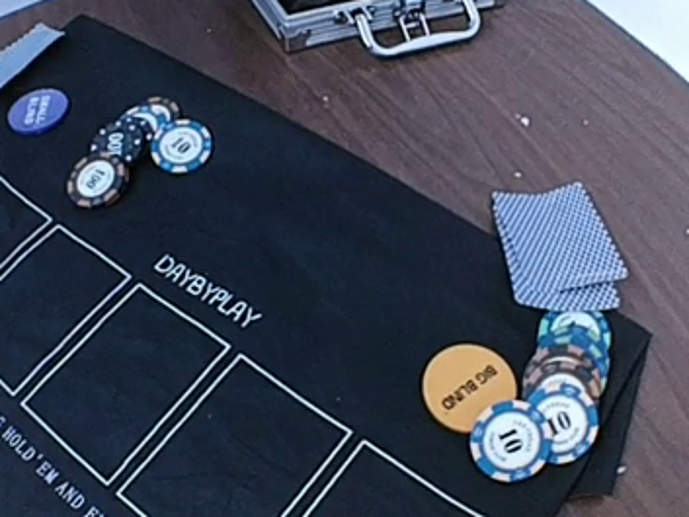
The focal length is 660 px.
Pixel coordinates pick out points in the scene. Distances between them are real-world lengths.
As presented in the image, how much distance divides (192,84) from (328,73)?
0.101 meters

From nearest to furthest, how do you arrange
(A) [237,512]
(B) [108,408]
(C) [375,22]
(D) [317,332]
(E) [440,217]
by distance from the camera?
1. (A) [237,512]
2. (B) [108,408]
3. (D) [317,332]
4. (E) [440,217]
5. (C) [375,22]

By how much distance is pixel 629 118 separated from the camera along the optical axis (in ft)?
1.516

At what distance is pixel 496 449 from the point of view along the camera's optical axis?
0.305m

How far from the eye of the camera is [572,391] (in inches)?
12.21

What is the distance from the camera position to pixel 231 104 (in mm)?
440

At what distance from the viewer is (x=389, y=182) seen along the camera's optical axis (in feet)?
1.327

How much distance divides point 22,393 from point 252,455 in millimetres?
130

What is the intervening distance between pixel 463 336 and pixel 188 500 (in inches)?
6.41

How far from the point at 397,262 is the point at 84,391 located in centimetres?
18.4

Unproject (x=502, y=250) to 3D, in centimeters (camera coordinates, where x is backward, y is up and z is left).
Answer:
(-37.7, 0.5, -9.1)

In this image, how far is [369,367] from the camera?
1.096 ft

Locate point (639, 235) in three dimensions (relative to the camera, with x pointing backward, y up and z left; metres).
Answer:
(-0.396, 0.016, -0.188)

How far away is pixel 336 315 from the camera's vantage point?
1.153 feet

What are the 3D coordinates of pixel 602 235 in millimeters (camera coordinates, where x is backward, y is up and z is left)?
(-373, 15, -152)

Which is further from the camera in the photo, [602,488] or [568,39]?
[568,39]

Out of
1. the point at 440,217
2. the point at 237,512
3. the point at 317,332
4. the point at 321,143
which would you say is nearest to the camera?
the point at 237,512

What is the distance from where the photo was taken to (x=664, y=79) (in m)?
0.497

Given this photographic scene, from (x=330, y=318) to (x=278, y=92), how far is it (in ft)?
0.635

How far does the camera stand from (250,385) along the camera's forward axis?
1.071ft

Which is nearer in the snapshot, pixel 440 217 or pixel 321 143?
pixel 440 217

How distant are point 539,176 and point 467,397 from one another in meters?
0.171
